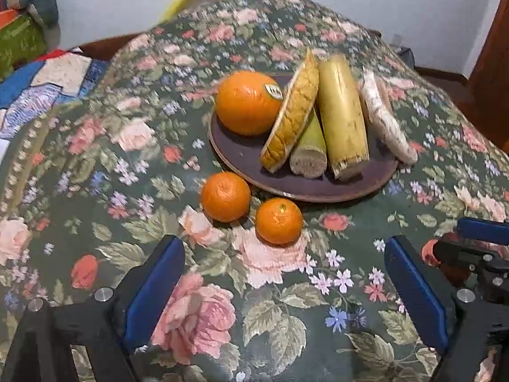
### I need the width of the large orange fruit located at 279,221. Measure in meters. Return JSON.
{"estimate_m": 0.033}

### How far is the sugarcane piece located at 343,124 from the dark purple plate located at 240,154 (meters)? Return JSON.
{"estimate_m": 0.094}

